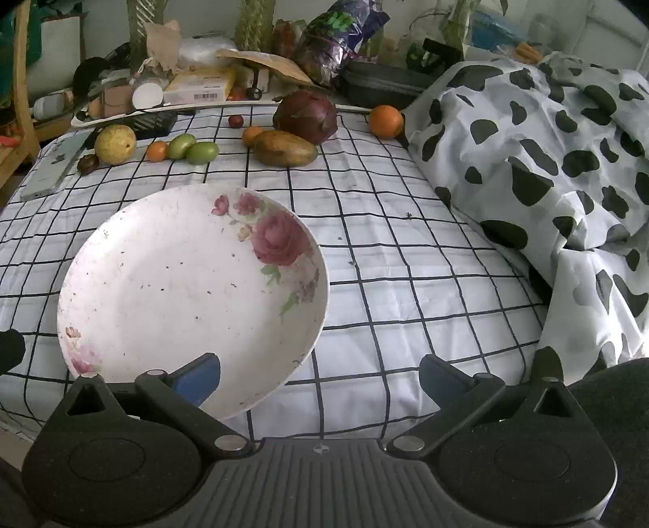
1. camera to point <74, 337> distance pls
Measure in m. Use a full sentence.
Relative to the camera, point <74, 337> sits at a depth of 0.155 m.
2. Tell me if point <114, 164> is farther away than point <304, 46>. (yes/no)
No.
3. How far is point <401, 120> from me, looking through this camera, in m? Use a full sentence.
The depth of point <401, 120> is 0.383 m.
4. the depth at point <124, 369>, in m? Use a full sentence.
Point <124, 369> lies at roughly 0.167 m from the camera.
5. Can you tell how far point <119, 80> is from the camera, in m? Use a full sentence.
Along the camera's viewing axis, point <119, 80> is 0.355 m out.
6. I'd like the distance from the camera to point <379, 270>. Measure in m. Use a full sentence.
In camera coordinates, point <379, 270> has a depth of 0.254 m.
